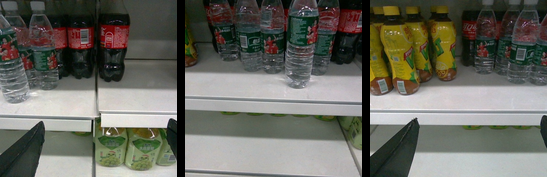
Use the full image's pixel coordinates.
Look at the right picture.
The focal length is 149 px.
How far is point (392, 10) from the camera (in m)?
0.299
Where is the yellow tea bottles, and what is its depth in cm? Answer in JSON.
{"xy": [400, 55], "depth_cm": 32.7}
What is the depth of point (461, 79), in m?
0.464
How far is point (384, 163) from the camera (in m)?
0.064
